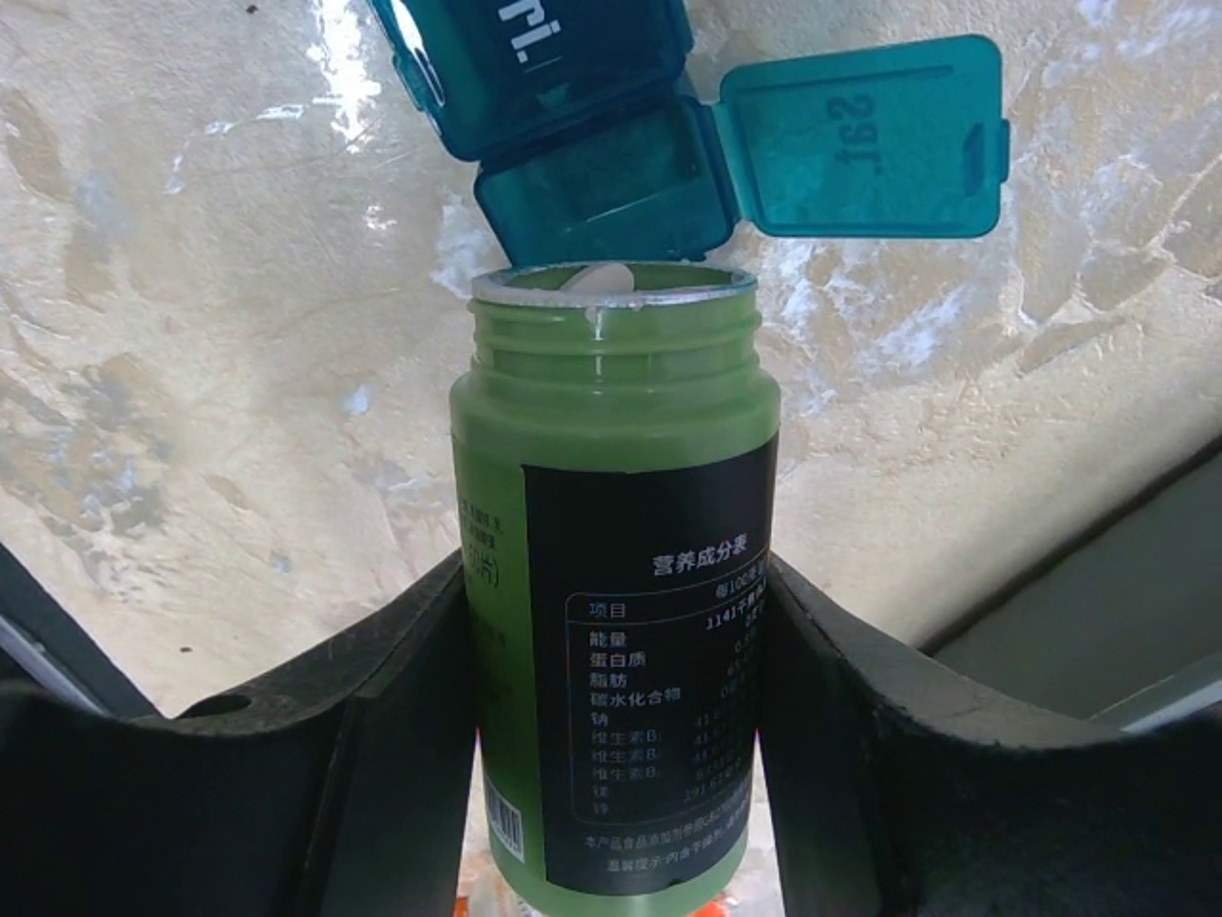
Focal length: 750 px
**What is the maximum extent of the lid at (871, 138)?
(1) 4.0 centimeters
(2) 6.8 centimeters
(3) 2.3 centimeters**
1

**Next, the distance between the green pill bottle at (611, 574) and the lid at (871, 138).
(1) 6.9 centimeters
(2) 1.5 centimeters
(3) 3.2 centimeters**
1

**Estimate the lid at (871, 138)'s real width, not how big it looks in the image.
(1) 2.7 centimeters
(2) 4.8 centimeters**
1

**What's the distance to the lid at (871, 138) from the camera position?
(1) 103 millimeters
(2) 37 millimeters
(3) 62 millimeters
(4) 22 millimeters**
1

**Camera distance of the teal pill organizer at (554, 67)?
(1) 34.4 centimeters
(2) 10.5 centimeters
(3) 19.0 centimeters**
2

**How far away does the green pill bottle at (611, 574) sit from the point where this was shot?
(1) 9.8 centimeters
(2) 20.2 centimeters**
1

